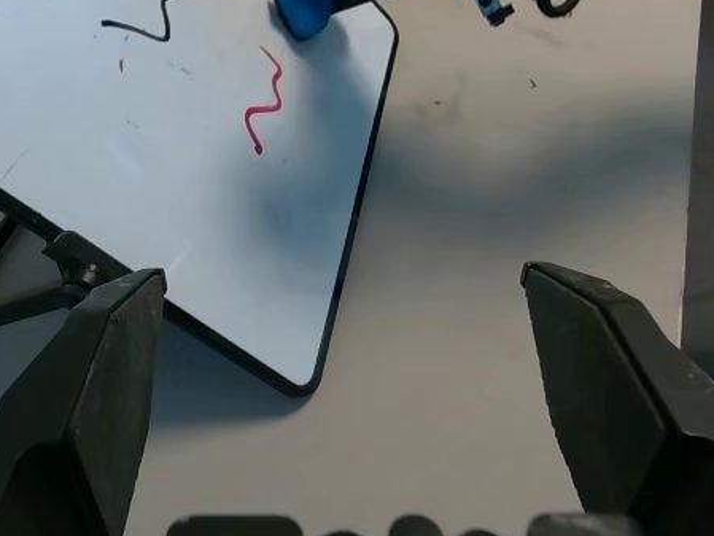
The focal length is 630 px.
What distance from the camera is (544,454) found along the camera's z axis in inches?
10.06

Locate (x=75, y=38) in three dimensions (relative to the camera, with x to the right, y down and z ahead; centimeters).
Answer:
(-10.6, -8.7, 22.7)

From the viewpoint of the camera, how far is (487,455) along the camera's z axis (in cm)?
25.2

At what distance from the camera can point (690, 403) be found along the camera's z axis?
3.22 inches

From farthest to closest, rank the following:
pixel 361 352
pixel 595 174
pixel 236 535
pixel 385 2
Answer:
pixel 385 2 > pixel 595 174 > pixel 361 352 > pixel 236 535

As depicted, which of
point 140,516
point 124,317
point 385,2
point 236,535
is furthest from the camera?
point 385,2

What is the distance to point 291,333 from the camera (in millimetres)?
258

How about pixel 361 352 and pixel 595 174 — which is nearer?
pixel 361 352

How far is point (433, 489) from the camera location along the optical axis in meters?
0.240

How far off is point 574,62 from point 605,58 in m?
0.023

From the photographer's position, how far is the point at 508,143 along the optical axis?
372 mm

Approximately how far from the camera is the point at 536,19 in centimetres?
45.6

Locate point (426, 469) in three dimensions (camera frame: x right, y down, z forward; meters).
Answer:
(0.026, 0.077, 0.244)

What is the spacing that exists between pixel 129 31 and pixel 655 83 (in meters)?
0.337

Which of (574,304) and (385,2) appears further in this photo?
(385,2)

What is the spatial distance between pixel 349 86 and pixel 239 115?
3.78 inches

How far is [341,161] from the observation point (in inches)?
12.88

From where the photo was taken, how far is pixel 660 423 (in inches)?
3.15

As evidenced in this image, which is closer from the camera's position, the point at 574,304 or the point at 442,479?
the point at 574,304

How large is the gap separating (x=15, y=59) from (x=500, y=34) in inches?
13.07

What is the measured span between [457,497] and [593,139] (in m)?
0.240

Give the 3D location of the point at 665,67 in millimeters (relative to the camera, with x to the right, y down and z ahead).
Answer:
(205, -134, 437)

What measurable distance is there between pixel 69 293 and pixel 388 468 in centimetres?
13.4
